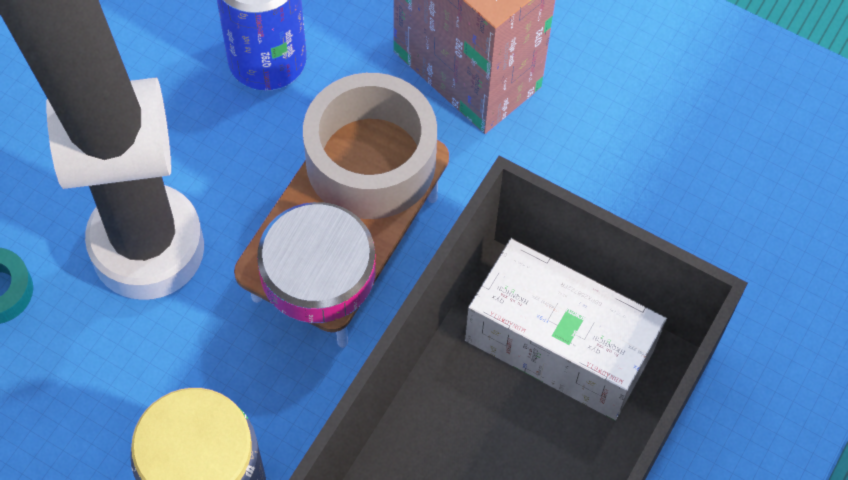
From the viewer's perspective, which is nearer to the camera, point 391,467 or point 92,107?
point 92,107

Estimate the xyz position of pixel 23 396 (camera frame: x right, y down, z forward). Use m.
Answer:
(-0.301, 0.118, 1.174)

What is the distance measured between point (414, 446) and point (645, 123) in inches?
13.35

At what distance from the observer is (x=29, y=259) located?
1224 millimetres

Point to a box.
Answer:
[563,328]

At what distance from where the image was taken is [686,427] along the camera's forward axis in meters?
1.17

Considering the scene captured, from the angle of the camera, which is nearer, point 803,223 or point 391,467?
point 391,467

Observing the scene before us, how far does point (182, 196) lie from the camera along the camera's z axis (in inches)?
47.80

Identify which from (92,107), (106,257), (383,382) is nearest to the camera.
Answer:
(92,107)

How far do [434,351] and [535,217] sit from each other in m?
0.13

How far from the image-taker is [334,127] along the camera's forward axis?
3.938ft

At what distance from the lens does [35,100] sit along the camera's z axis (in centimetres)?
128.8

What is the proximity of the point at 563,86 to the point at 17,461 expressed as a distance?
530mm

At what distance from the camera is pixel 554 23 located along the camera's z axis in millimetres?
1330

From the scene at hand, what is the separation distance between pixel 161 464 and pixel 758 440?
444 mm

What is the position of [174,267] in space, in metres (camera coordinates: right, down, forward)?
(-0.189, 0.021, 1.186)

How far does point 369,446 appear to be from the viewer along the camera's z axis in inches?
45.59

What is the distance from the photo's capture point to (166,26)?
1.32m
